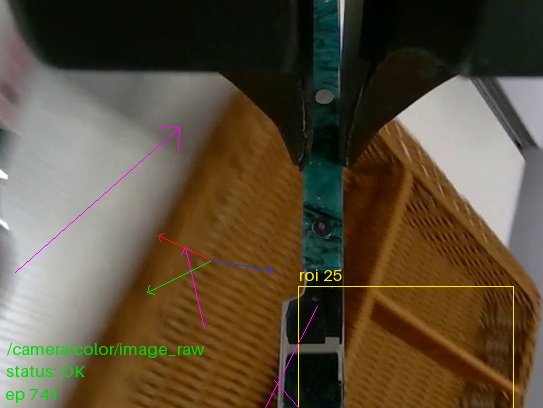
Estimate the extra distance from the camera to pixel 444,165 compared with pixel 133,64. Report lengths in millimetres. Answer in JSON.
{"estimate_mm": 408}
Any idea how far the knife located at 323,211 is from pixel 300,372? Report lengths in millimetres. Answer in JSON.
{"estimate_mm": 40}
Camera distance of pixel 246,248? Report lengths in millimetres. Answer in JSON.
{"estimate_mm": 277}
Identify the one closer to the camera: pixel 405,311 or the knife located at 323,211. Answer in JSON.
{"estimate": "knife located at 323,211"}
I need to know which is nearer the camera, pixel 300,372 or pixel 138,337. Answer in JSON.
{"estimate": "pixel 300,372"}
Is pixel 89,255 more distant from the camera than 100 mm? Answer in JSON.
{"estimate": true}
